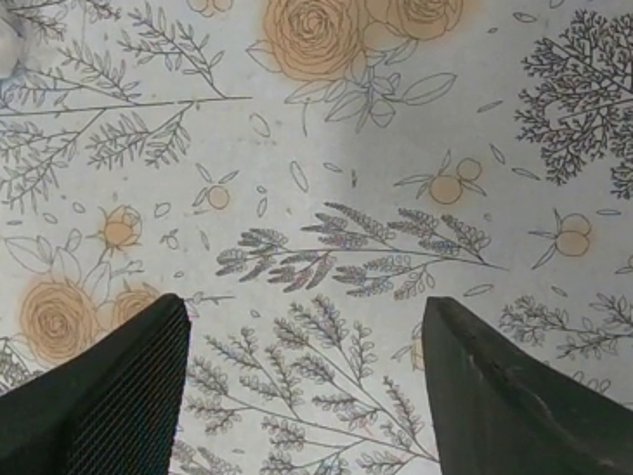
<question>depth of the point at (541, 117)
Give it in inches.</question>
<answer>Roughly 10.2 in.</answer>
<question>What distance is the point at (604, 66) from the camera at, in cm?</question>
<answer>Roughly 25.0 cm.</answer>
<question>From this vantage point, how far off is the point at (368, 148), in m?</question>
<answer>I'd estimate 0.277 m.</answer>
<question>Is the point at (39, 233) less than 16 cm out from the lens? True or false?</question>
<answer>false</answer>
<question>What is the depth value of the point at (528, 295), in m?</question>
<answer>About 0.270 m from the camera.</answer>
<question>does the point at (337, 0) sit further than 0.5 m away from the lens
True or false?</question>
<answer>false</answer>
